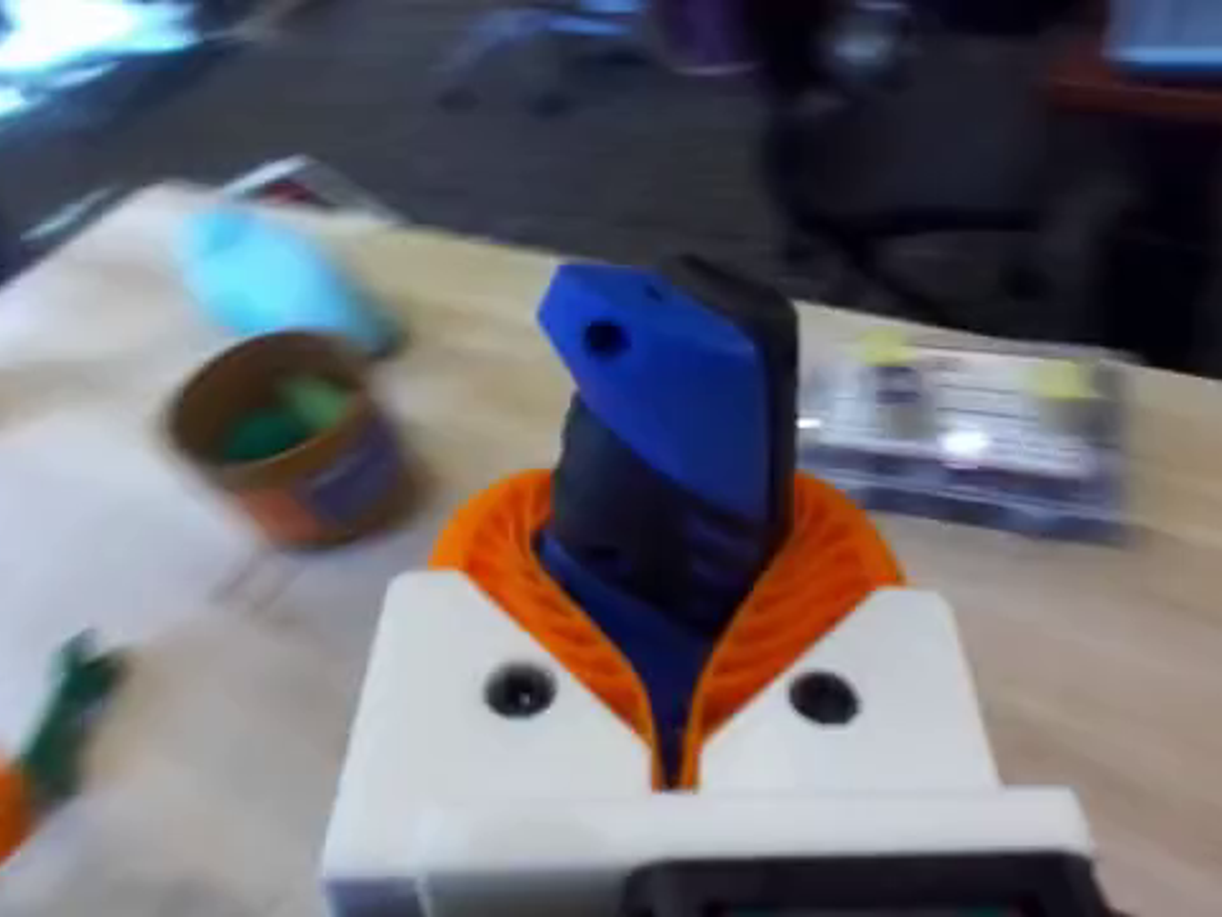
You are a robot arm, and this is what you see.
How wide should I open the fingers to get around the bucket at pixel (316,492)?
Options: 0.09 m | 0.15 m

0.15 m

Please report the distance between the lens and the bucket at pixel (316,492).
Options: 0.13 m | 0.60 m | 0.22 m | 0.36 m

0.60 m

